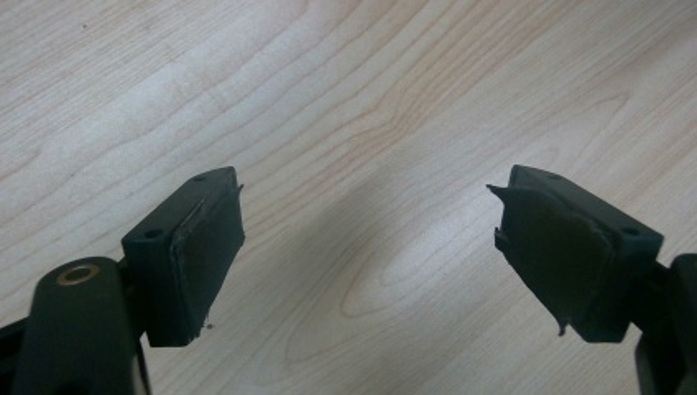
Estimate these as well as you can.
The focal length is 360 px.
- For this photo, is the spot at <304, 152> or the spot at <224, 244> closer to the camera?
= spot at <224, 244>
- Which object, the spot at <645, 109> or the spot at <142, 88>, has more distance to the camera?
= spot at <645, 109>
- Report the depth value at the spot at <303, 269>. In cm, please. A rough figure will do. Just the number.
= 15
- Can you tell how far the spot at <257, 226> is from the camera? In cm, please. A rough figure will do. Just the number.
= 15
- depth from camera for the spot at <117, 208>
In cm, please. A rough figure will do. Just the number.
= 15
